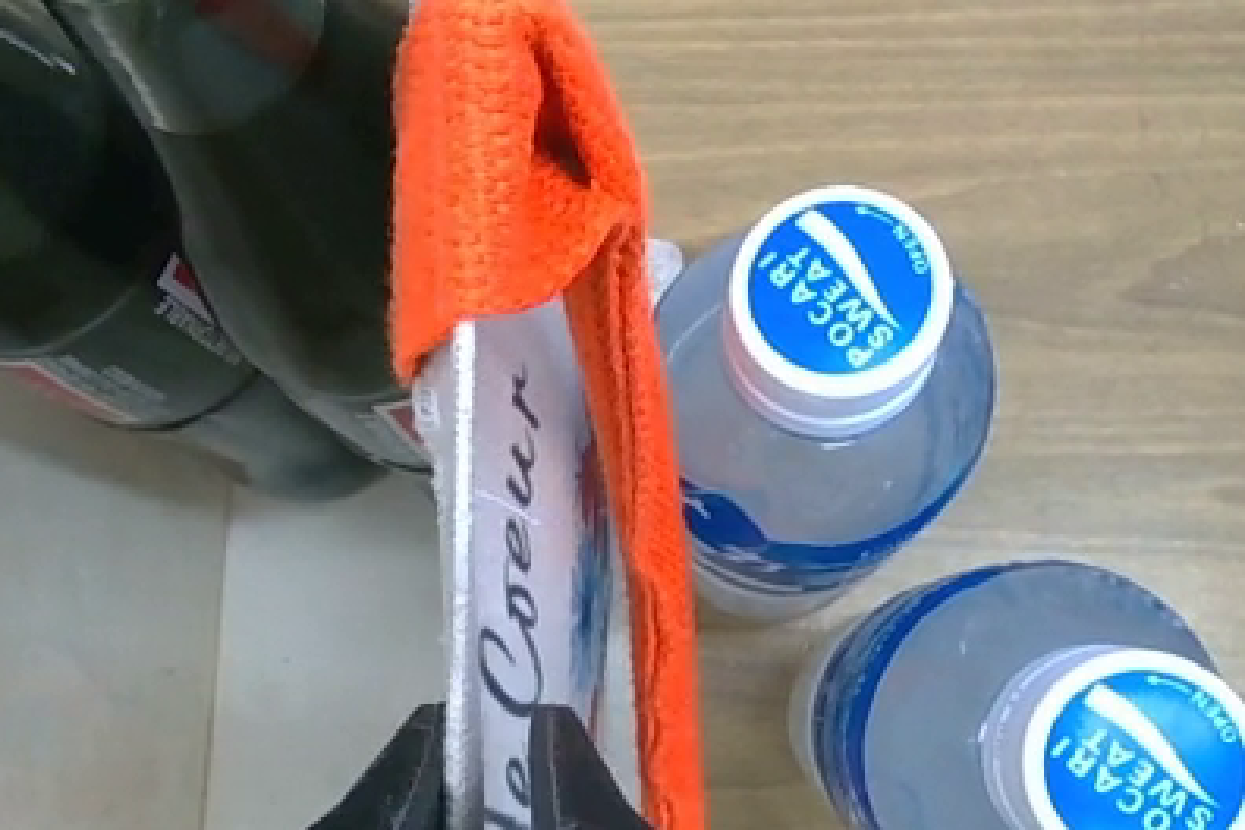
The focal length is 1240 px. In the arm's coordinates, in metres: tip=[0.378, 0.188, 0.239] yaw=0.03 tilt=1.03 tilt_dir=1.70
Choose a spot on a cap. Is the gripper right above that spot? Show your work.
Cap: pixel (837, 281)
Spot straight below the gripper: (642, 749)
Gap right in the picture ≈ 0.045 m
Gap up in the picture ≈ 0.060 m
Picture right, in the arm's axes = (cos(yaw), sin(yaw)) = (cos(0.03), sin(0.03)) = (1.000, 0.030)
Picture up, in the arm's axes = (-sin(yaw), cos(yaw)) = (-0.030, 1.000)
Move = gap right * picture right + gap up * picture up = 0.045 * (1.000, 0.030) + 0.060 * (-0.030, 1.000) = (0.043, 0.061) m
Target = tip + move = (0.378, 0.188) + (0.043, 0.061) = (0.421, 0.249) m
Distance to move = sqrt(0.043^2 + 0.061^2) = 0.075 m
Lined up (within 0.02 m)? 0.075 >= 0.02, so no
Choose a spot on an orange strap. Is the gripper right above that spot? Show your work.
Orange strap: pixel (517, 165)
Spot straight below the gripper: (642, 749)
Gap right in the picture ≈ 0.010 m (as if seen from straight overhead; perspective puts the point's pixel left of the landing spot)
Gap up in the picture ≈ 0.054 m
Picture right, in the arm's axes = (cos(yaw), sin(yaw)) = (cos(0.03), sin(0.03)) = (1.000, 0.030)
Picture up, in the arm's axes = (-sin(yaw), cos(yaw)) = (-0.030, 1.000)
Move = gap right * picture right + gap up * picture up = 0.010 * (1.000, 0.030) + 0.054 * (-0.030, 1.000) = (0.008, 0.054) m
Target = tip + move = (0.378, 0.188) + (0.008, 0.054) = (0.386, 0.242) m
Distance to move = sqrt(0.008^2 + 0.054^2) = 0.055 m
Lined up (within 0.02 m)? 0.055 >= 0.02, so no
